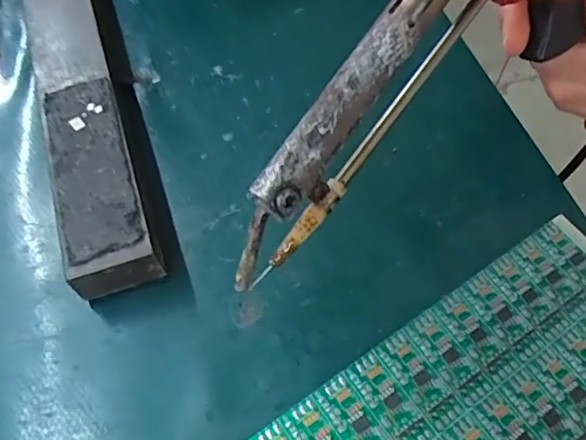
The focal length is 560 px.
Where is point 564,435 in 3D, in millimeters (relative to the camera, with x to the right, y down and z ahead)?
(82, 65, 161)

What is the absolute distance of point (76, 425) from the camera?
0.577 feet

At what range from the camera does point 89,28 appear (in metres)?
0.247

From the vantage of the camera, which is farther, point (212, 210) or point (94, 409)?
point (212, 210)

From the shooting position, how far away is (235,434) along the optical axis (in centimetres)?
17.0

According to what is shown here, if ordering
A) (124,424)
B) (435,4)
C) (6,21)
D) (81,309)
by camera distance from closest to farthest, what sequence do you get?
(435,4) → (124,424) → (81,309) → (6,21)

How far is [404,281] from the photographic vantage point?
0.197m

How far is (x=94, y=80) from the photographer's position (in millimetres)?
229

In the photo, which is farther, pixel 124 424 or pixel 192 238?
pixel 192 238

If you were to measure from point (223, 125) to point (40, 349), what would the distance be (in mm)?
108

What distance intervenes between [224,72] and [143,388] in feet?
0.458

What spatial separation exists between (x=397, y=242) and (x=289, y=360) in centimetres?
5.9

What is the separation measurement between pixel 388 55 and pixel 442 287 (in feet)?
0.274

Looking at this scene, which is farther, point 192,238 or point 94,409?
point 192,238

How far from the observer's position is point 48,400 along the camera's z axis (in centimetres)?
18.1

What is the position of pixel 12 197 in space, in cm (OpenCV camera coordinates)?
(-10.5, -0.8, 22.4)

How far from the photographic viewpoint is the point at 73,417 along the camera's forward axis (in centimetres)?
17.8

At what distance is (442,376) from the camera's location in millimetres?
172

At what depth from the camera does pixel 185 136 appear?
236 mm

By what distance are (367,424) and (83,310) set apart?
0.103 m

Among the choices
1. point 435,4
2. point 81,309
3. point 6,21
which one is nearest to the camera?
point 435,4

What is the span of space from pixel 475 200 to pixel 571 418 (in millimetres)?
87

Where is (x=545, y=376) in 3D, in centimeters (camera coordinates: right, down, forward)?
(8.0, 5.0, 17.1)
